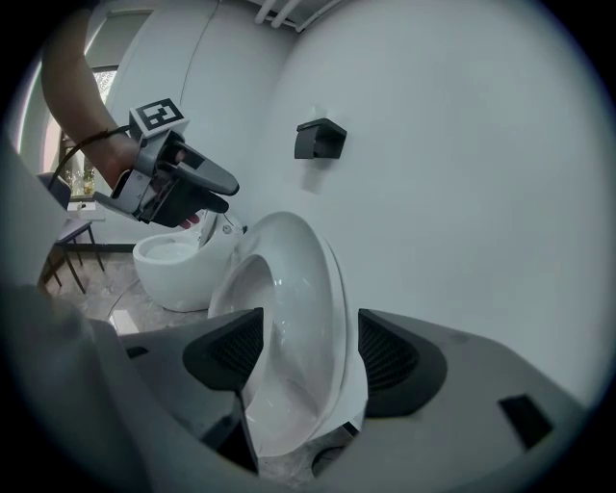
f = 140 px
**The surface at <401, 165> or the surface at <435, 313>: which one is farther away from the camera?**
The surface at <401, 165>

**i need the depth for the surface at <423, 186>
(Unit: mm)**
Around 274 mm

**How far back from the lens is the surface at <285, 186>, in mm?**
Around 766 mm

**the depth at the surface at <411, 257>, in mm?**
Around 299 mm

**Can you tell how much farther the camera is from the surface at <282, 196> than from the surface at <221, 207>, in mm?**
Around 546 mm

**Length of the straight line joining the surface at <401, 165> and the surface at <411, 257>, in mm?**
Around 234 mm

